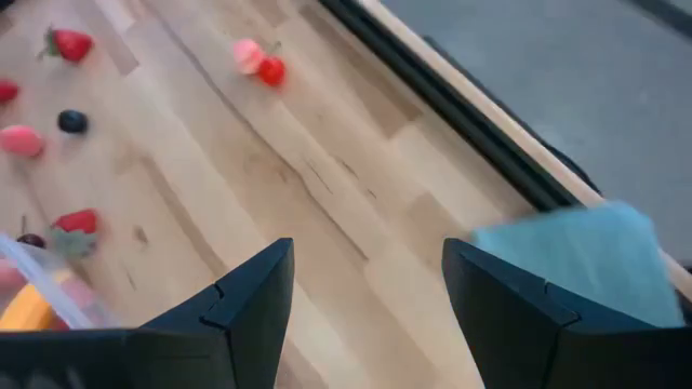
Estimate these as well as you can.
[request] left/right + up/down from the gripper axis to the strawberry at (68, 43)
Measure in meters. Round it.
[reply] 0.30 meters left, 0.07 meters up.
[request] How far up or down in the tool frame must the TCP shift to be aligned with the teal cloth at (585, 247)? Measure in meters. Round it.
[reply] 0.07 meters down.
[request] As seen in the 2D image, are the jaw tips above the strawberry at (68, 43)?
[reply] No.
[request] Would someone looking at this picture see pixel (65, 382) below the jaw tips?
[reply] Yes.
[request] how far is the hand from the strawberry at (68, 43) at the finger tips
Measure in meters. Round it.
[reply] About 0.44 meters.
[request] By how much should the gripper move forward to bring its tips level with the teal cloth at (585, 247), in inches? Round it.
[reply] About 5 inches.
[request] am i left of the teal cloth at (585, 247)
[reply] Yes.
